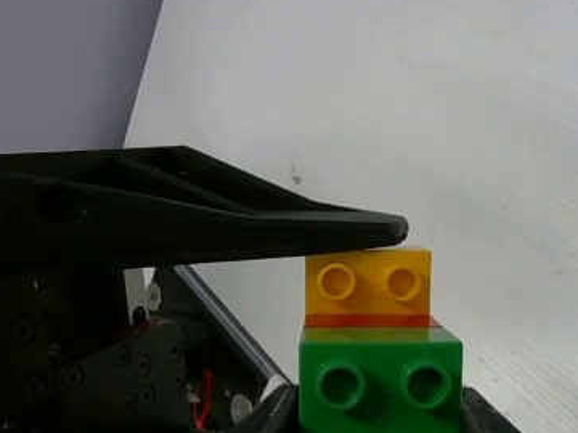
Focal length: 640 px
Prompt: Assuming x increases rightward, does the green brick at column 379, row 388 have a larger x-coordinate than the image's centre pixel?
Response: yes

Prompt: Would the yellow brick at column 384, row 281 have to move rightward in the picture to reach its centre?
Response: no

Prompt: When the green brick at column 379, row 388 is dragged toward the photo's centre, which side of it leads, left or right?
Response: left

